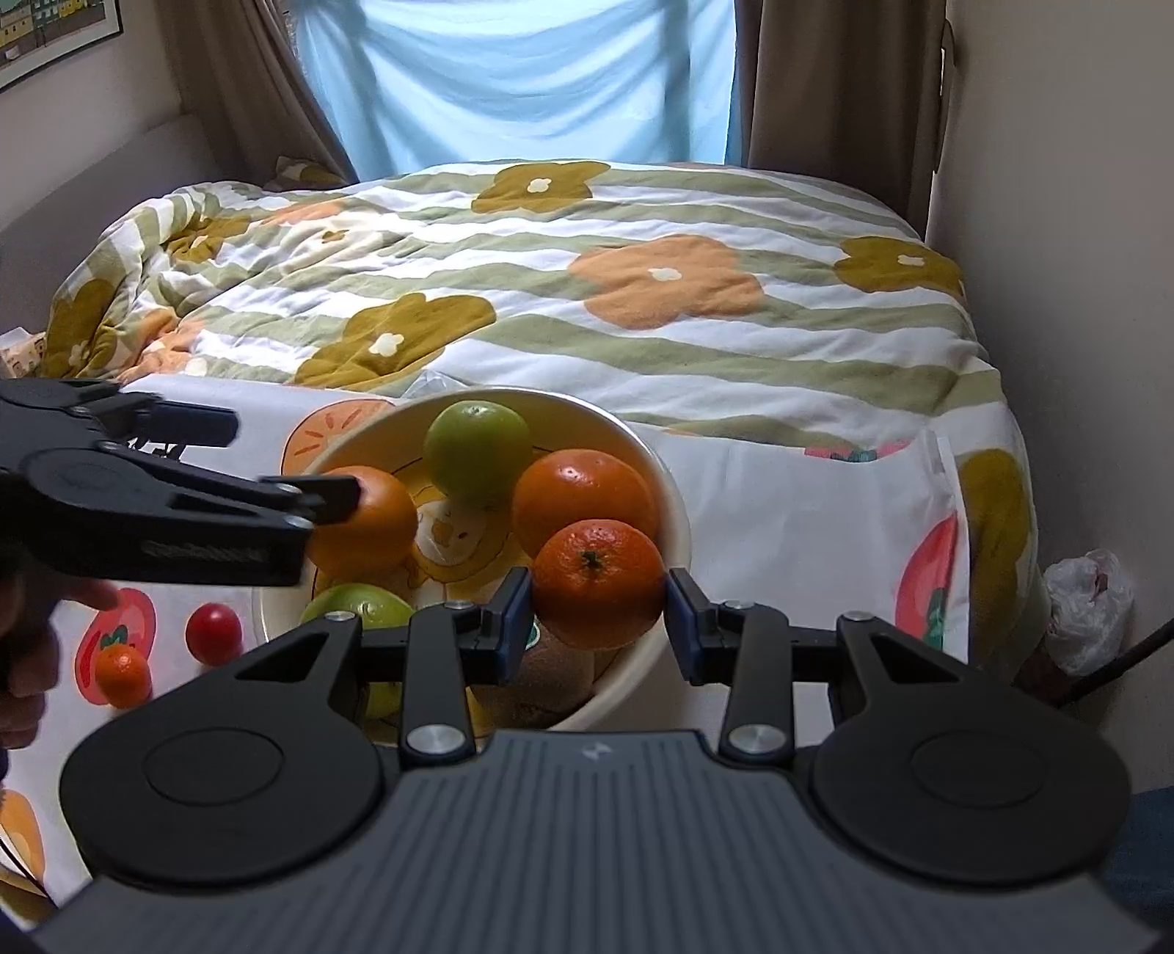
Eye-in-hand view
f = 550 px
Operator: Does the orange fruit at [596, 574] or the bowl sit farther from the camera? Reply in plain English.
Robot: The bowl is further.
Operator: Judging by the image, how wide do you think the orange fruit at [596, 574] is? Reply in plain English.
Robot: Close to 32 mm.
